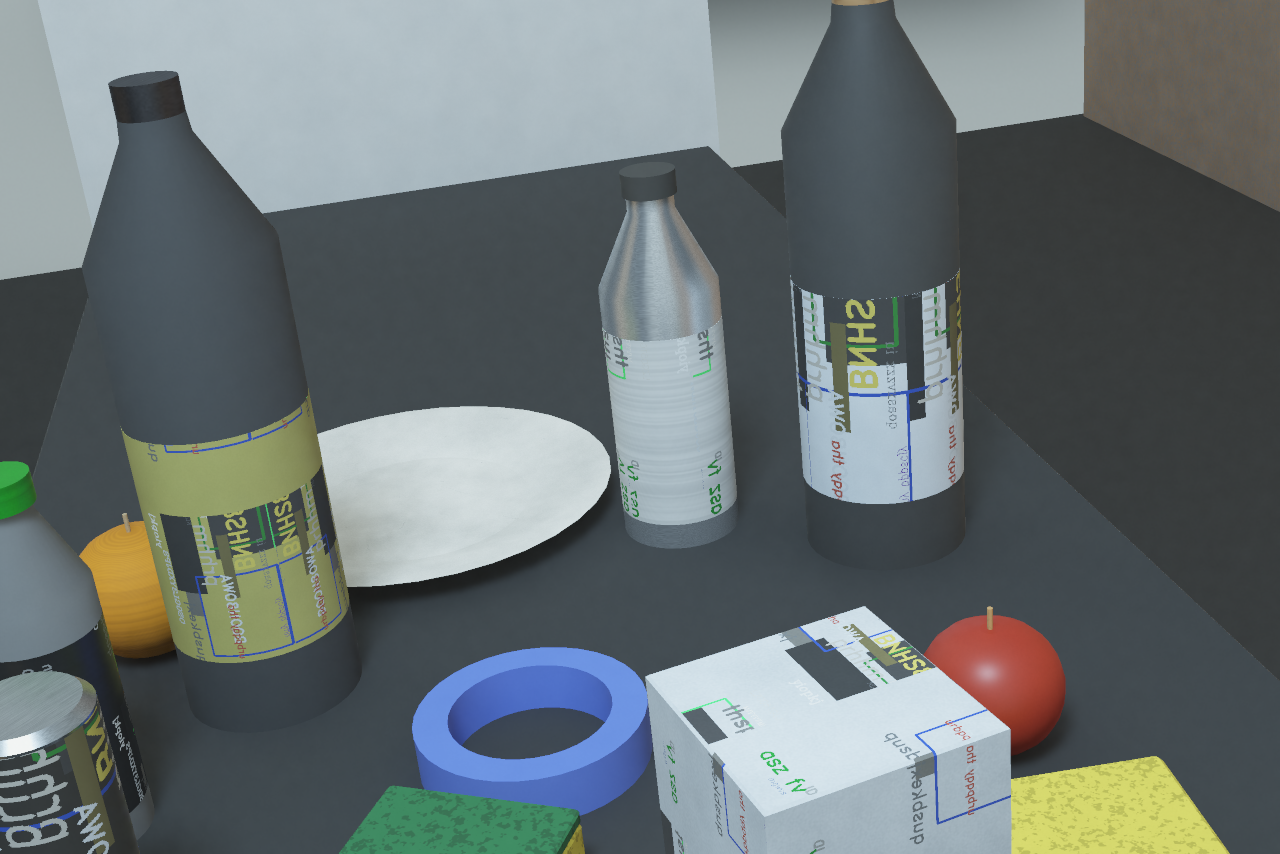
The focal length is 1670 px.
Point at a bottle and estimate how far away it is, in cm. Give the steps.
Location: (667, 371)
Opposite edges: (646, 162), (684, 547)
Apparent span = sqrt((684 - 646)^2 + (547 - 162)^2) = 387 px
Physical span ≈ 21.7 cm
Distance = focal length * physical span / apparent span = 1670 * 21.7 / 387 = 93.6 cm
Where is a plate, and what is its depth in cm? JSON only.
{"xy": [454, 488], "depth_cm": 103.4}
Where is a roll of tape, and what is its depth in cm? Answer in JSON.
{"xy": [528, 688], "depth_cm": 80.2}
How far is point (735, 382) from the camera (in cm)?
115.6
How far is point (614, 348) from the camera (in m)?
0.91
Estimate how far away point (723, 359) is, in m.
0.92
